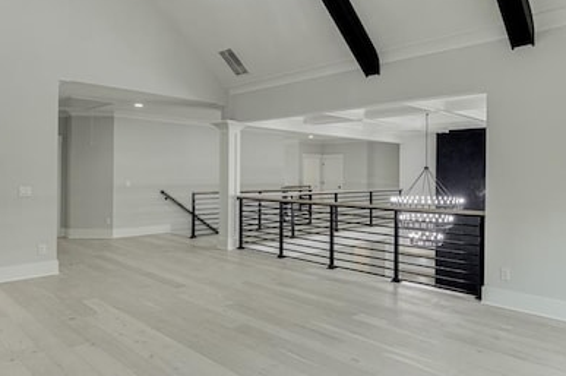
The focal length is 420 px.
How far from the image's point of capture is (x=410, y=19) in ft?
14.9

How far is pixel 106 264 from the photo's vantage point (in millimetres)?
6526

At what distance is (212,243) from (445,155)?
21.9ft

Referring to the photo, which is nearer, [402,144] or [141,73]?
[141,73]

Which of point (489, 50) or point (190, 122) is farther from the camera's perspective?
point (190, 122)

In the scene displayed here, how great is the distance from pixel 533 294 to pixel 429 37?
298 cm

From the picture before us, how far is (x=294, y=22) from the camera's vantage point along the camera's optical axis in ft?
17.9

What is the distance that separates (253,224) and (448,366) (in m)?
7.38

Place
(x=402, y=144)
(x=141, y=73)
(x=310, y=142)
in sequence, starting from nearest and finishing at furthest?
1. (x=141, y=73)
2. (x=402, y=144)
3. (x=310, y=142)

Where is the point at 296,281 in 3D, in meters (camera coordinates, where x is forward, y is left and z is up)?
(5.33, -0.19, -1.18)

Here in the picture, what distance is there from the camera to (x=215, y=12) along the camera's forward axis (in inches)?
239

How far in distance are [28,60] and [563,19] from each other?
20.4 feet

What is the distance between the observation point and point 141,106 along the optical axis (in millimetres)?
8106

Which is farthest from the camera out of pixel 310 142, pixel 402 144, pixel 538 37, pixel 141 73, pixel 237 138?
pixel 310 142

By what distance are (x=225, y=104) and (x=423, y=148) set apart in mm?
6514

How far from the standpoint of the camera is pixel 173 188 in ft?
33.3

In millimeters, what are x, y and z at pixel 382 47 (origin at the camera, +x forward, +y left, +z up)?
(5074, -1262, 1773)

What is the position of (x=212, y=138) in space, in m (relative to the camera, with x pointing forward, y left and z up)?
(10.80, 1.76, 1.30)

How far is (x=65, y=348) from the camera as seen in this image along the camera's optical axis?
3430 mm

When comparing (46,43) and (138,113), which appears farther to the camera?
(138,113)

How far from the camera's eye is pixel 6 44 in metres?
5.41

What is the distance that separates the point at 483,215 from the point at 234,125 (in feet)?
15.3

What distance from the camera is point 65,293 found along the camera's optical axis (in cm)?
498
